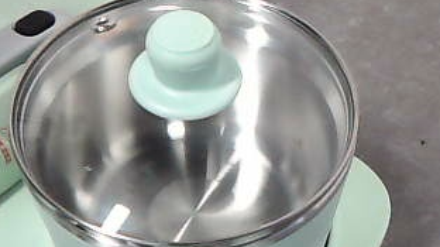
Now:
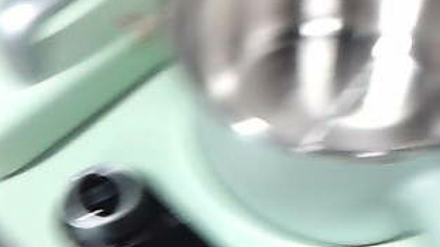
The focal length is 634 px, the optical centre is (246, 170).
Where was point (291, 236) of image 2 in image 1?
out of view
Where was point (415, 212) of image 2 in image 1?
out of view
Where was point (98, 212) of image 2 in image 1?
out of view
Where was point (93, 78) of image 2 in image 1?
out of view
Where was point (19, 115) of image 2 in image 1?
out of view
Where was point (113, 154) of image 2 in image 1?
out of view
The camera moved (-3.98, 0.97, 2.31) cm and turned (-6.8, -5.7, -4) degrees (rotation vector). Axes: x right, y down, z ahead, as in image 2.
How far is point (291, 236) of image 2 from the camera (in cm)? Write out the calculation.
Same point in image 1: out of view, so can't triangulate
Estimated depth ≈ 30.7 cm
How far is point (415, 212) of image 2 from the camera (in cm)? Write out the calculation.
Same point in image 1: out of view, so can't triangulate
Estimated depth ≈ 25.1 cm
